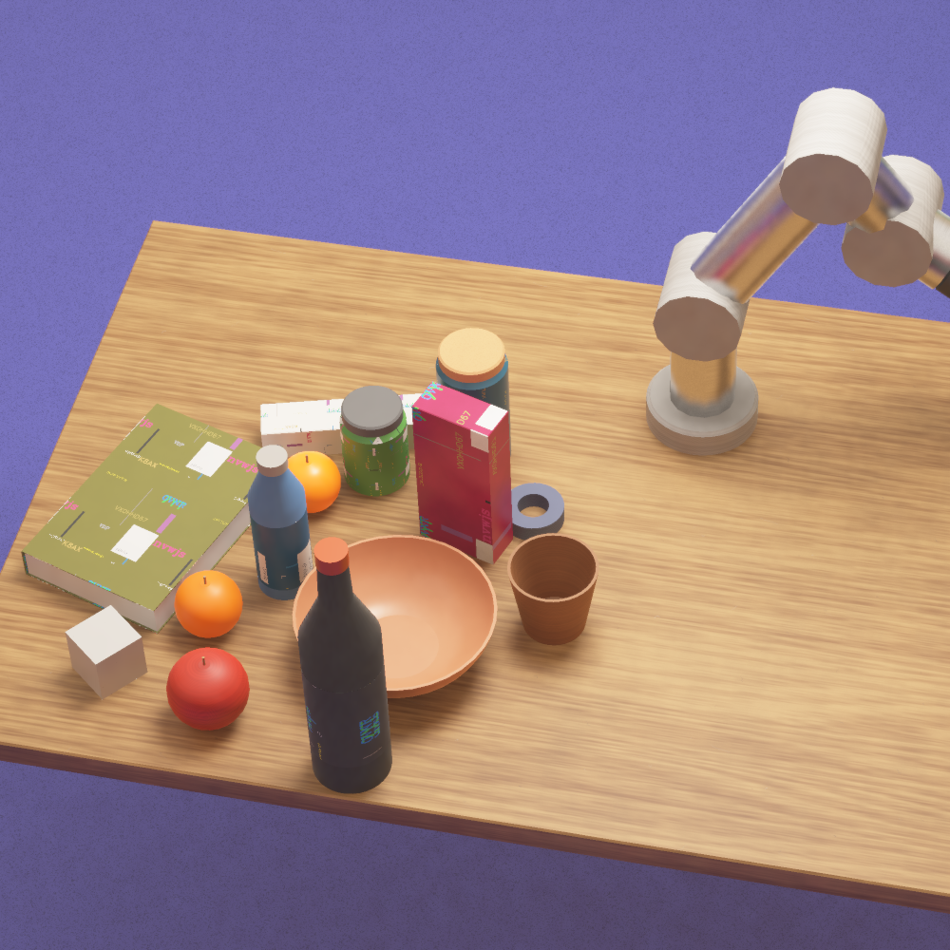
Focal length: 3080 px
How long would the jar at pixel (374,441) be if I held it up to a ruler?
[1] 0.11 m
[2] 0.03 m
[3] 0.05 m
[4] 0.24 m
1
How much jaw opening does the bottle at pixel (278,525) require?
[1] 0.06 m
[2] 0.09 m
1
Check whether the jar at pixel (374,441) measures more than 0.14 m from side to side.
[1] Yes
[2] No
2
The box at pixel (463,472): how wide?
[1] 0.10 m
[2] 0.06 m
1
